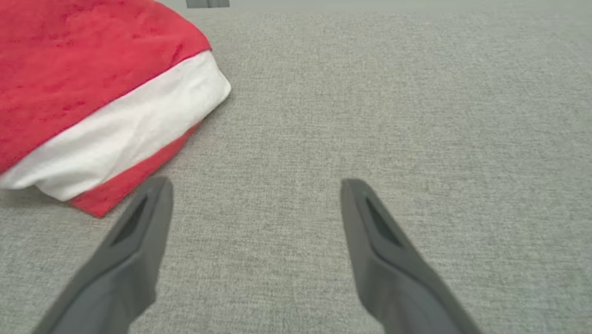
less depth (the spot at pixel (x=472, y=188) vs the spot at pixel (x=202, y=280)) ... The spot at pixel (x=202, y=280).
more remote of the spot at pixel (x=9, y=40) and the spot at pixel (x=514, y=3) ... The spot at pixel (x=514, y=3).
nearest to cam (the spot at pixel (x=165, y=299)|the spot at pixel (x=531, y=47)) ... The spot at pixel (x=165, y=299).
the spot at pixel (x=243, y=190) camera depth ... 21.0 centimetres.
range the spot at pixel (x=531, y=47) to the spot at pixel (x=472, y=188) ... 16.4 centimetres.
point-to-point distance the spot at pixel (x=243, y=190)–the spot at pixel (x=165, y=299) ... 6.5 centimetres.
